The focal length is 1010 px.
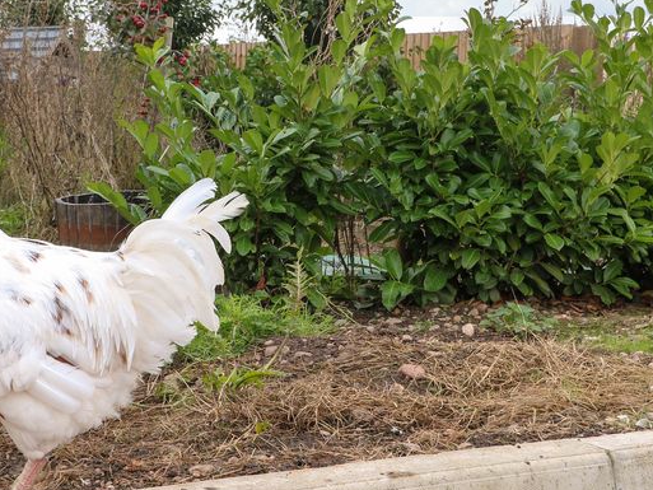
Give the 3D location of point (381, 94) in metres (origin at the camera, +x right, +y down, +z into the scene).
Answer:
(0.29, -0.80, 5.41)

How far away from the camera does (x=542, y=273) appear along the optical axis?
5.98 meters

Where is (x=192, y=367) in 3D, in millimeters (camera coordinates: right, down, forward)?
(-562, 511, 4245)

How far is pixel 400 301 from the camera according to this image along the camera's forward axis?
5717 mm

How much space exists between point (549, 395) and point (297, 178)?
192 centimetres

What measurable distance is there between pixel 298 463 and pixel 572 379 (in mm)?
1408

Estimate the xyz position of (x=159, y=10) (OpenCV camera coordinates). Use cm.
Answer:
(-178, -251, 1058)

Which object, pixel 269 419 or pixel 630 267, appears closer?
pixel 269 419

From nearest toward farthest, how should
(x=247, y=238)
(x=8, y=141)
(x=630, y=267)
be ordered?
(x=247, y=238), (x=630, y=267), (x=8, y=141)

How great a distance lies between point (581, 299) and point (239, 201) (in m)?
3.57

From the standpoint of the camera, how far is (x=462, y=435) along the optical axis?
11.7 feet

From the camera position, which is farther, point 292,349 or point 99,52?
point 99,52

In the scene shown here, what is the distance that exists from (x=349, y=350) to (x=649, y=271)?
2.58 meters

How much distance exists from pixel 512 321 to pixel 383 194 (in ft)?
3.14

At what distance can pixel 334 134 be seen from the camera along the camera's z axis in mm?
5245

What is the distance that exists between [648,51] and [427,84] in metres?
1.67

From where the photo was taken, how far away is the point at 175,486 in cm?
287

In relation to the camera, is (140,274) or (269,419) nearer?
(140,274)

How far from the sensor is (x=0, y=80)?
8.65m

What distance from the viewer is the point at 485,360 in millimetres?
4370

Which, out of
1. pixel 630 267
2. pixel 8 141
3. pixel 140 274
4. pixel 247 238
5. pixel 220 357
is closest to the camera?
pixel 140 274

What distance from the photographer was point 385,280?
574 cm

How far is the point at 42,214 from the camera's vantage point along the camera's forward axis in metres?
7.75
